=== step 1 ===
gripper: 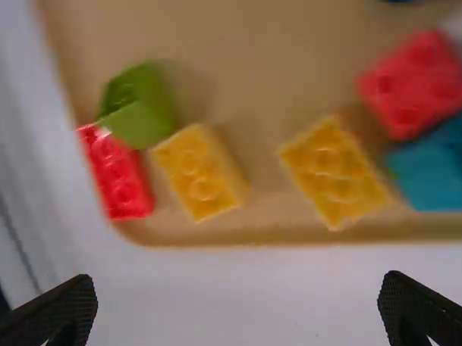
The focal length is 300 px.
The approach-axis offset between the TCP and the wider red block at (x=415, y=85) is 2.1 inches.
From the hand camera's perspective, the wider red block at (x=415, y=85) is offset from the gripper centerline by 2.2 inches up.
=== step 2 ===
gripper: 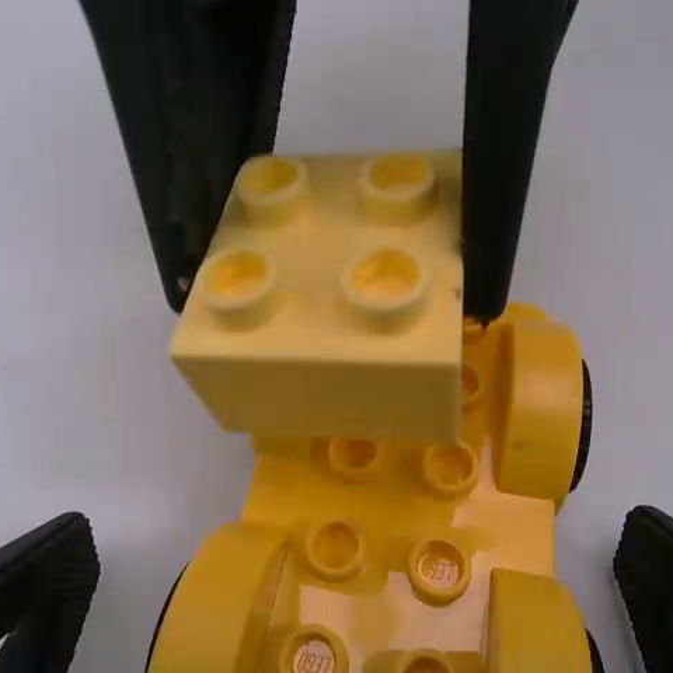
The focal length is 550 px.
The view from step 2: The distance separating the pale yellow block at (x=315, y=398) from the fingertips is 1.6 inches.
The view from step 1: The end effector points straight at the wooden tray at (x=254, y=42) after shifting 0.3 inches right and 2.8 inches up.
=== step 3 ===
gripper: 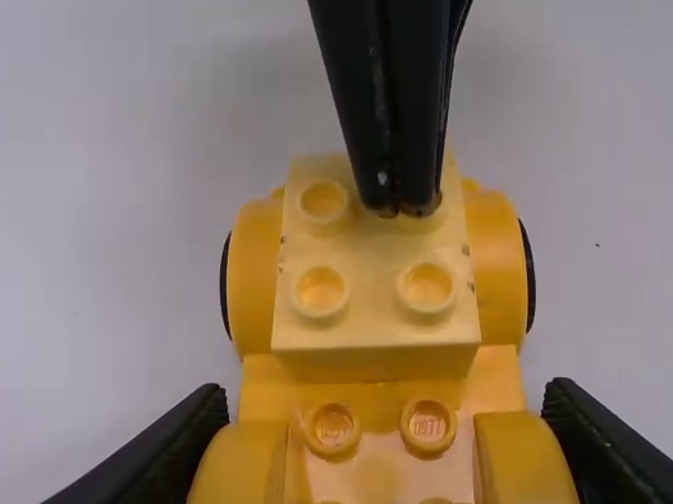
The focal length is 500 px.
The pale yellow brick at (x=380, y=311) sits 1.1 inches from the gripper's fingertips.
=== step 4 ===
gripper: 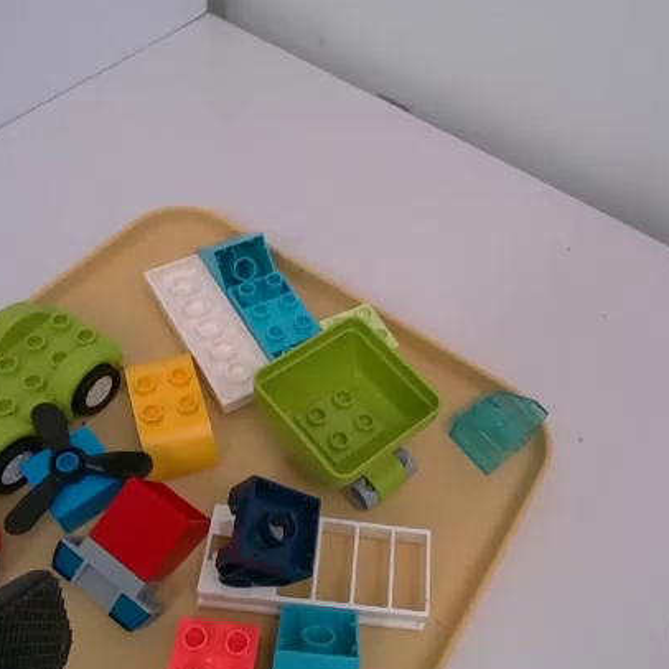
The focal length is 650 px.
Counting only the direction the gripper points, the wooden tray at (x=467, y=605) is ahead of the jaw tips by 5.6 inches.
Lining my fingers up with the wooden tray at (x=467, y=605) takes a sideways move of 1.6 inches right.
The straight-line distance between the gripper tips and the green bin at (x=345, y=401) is 8.7 inches.
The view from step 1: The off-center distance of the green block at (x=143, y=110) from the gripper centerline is 1.9 inches left.
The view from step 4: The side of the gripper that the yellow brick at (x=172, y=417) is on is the left.
